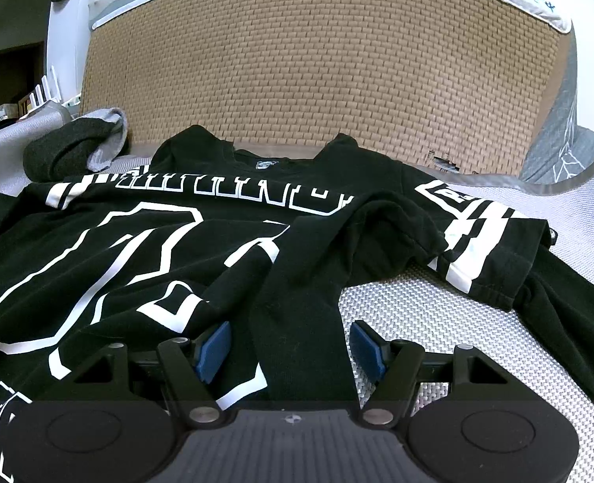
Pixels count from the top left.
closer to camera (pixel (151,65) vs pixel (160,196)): pixel (160,196)
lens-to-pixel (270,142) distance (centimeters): 44
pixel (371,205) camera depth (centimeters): 16
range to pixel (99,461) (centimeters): 3
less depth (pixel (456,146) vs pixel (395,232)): pixel (395,232)
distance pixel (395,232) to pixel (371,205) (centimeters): 2
